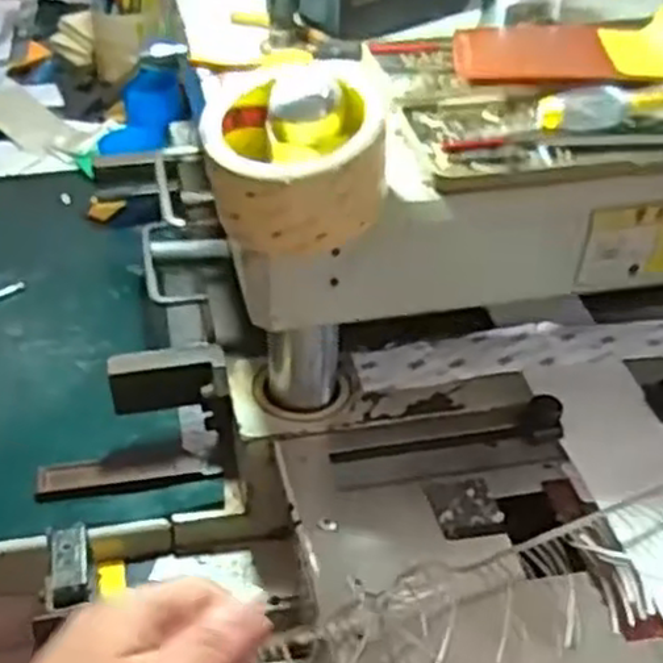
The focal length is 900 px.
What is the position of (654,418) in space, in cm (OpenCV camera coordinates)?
(20.2, 5.7, 58.7)

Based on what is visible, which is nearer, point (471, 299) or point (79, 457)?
point (471, 299)

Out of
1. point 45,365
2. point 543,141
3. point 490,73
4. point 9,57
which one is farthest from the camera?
point 9,57

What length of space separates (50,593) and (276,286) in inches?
7.90

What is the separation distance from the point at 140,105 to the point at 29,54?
0.265 metres

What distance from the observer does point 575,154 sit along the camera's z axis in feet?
1.746

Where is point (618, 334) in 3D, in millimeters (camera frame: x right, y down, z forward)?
(197, 4, 648)

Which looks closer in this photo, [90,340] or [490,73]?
[490,73]

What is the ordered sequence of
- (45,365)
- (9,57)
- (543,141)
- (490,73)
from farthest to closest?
(9,57) > (45,365) > (490,73) > (543,141)

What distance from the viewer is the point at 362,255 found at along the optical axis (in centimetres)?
50.3

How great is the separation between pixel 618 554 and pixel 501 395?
0.458 ft

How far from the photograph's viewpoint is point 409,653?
0.438 meters

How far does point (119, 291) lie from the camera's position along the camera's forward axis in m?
0.800

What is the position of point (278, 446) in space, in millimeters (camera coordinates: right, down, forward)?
(-34, 73, 563)

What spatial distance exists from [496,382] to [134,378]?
0.242 meters

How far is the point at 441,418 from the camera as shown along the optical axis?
0.588m

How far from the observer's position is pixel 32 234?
866mm

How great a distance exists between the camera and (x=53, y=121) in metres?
1.009

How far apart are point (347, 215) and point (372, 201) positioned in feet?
0.064

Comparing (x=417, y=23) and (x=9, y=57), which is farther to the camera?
(x=9, y=57)

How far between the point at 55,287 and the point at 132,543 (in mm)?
294

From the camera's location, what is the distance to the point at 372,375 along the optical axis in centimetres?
61.5

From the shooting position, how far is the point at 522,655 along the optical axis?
450 mm
